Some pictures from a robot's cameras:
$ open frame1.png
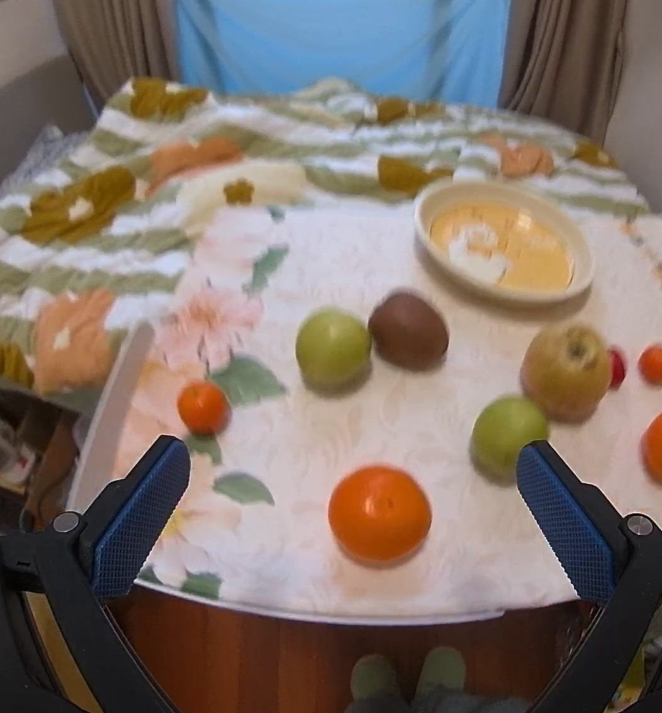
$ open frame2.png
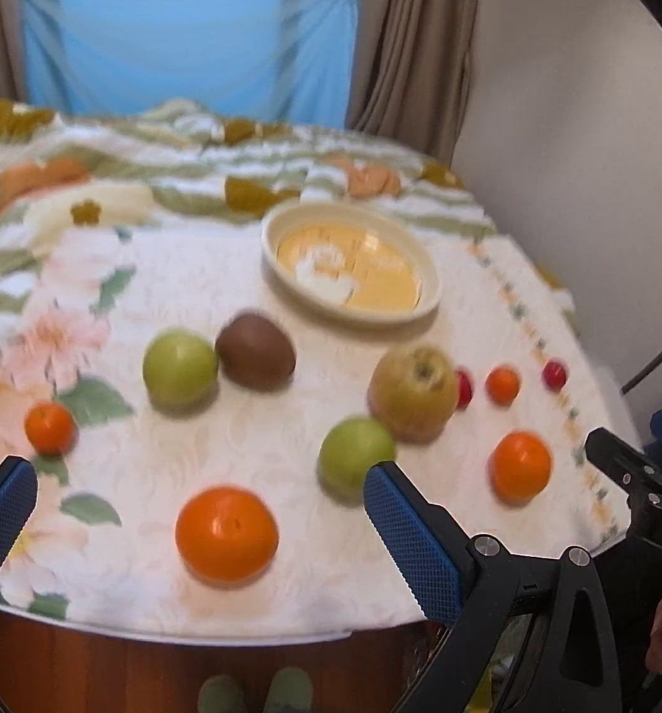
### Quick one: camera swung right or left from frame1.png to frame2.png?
right

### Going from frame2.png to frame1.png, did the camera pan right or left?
left

